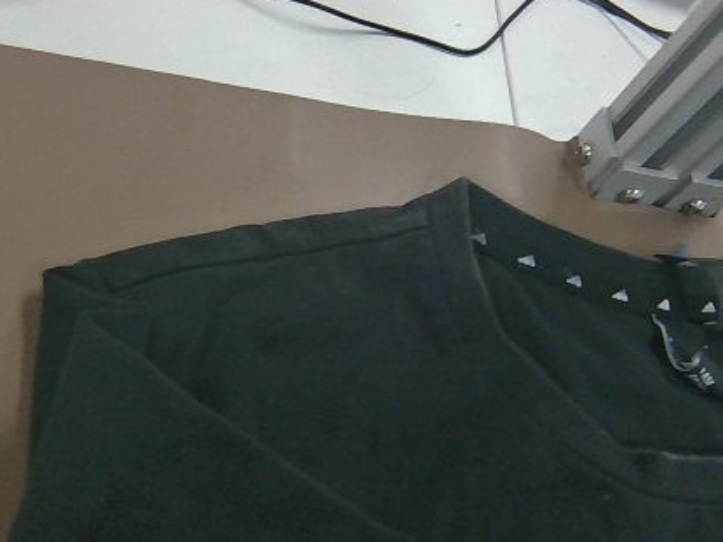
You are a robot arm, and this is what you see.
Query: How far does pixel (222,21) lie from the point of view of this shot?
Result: 18.8 inches
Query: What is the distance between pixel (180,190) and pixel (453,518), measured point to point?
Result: 5.7 inches
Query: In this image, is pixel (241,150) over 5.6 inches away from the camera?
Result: Yes
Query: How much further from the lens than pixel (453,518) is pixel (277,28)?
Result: 9.1 inches
